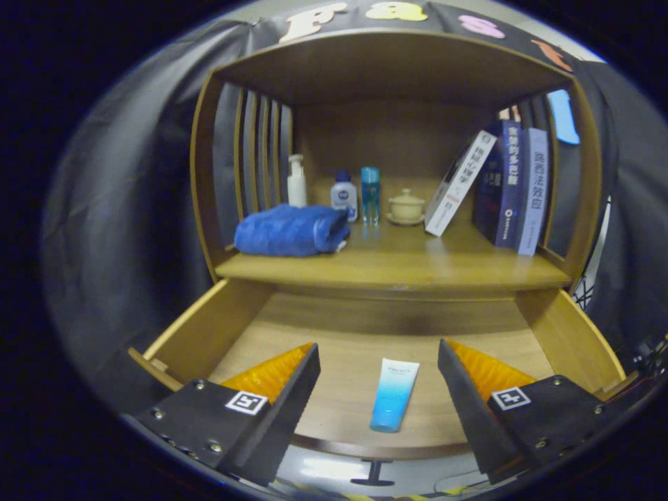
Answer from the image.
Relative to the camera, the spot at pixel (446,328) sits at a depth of 297 mm.
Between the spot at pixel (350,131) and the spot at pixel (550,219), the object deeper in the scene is the spot at pixel (350,131).
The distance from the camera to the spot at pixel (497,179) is 305 mm.
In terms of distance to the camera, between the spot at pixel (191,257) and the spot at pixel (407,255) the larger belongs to the spot at pixel (191,257).
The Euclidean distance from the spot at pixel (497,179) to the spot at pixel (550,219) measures 125 mm.
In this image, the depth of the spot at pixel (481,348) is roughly 240 mm.
